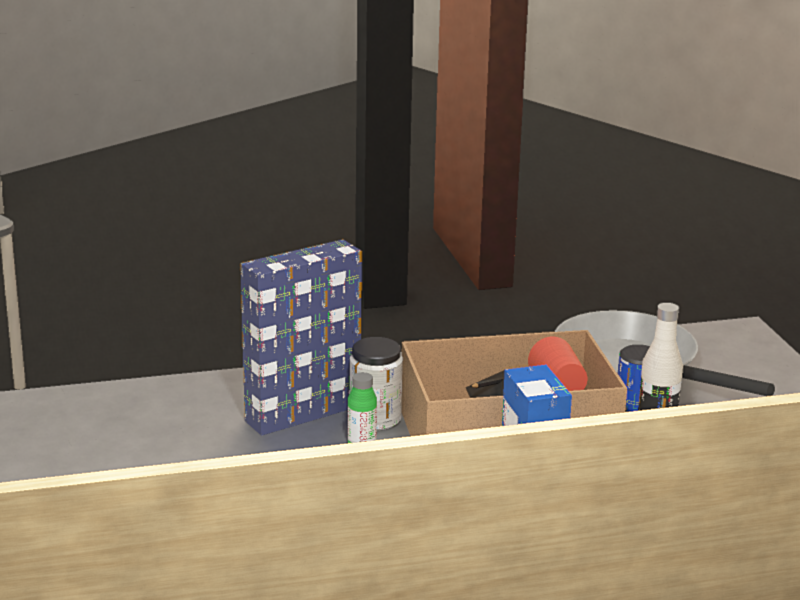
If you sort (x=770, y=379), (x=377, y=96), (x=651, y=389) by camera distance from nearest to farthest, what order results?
1. (x=651, y=389)
2. (x=770, y=379)
3. (x=377, y=96)

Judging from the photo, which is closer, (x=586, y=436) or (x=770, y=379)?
(x=586, y=436)

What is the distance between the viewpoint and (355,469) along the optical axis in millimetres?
1687

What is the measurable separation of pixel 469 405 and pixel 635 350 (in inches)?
12.21

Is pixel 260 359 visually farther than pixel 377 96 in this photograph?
No

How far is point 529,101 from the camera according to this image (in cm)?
640.1

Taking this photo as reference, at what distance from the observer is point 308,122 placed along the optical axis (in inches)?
240.03

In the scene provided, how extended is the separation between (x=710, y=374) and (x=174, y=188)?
3.235 metres

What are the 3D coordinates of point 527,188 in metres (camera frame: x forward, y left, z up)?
(5.472, -0.449, 0.393)

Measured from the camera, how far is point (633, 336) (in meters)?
2.700

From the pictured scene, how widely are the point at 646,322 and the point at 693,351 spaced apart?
13.5cm

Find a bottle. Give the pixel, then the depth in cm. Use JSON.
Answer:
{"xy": [362, 410], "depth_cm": 230.6}

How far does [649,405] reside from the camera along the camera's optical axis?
232.5 centimetres

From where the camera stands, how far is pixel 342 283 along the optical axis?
2360 millimetres

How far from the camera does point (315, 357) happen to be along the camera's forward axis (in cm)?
238.2

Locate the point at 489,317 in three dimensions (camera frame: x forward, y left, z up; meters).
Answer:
(4.499, -0.259, -0.051)

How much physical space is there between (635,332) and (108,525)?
1294mm

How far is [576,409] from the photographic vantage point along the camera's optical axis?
2.286m
